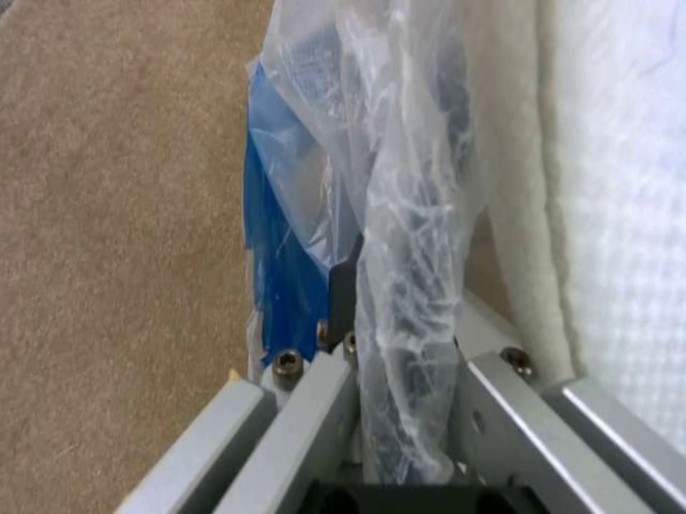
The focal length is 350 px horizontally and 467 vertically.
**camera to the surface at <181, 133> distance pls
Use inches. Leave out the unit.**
17.3

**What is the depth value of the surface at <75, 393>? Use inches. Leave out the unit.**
13.6

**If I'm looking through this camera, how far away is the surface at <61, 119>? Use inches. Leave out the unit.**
15.9

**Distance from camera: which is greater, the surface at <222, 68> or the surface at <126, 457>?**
surface at <222, 68>

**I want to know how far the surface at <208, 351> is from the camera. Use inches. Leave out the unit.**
15.4

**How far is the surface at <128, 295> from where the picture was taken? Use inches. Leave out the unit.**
15.0

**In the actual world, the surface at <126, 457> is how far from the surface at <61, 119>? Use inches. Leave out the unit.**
11.8

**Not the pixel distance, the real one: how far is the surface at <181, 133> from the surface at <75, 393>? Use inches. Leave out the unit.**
9.8

